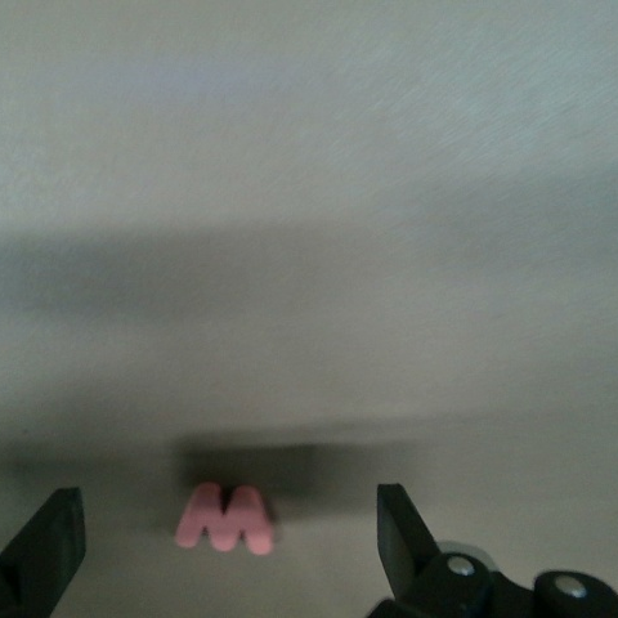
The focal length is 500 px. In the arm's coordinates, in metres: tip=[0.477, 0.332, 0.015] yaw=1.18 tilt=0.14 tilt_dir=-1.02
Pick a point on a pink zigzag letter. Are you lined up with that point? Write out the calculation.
Pink zigzag letter: pixel (245, 518)
Spot straight below the gripper: (239, 459)
Error right in the image ≈ 0.003 m
Error up in the image ≈ -0.019 m
Image right, in the arm's axes = (cos(yaw), sin(yaw)) = (cos(1.18), sin(1.18)) = (0.381, 0.925)
Image up, in the arm's axes = (-sin(yaw), cos(yaw)) = (-0.925, 0.381)
Move = error right * image right + error up * image up = 0.003 * (0.381, 0.925) + (-0.019) * (-0.925, 0.381) = (0.019, -0.004) m
Goal = tip + move = (0.477, 0.332) + (0.019, -0.004) = (0.496, 0.328) m
Length of the move = sqrt(0.019^2 + (-0.004)^2) = 0.019 m
Lined up (within 0.02 m)? 0.019 < 0.02, so yes
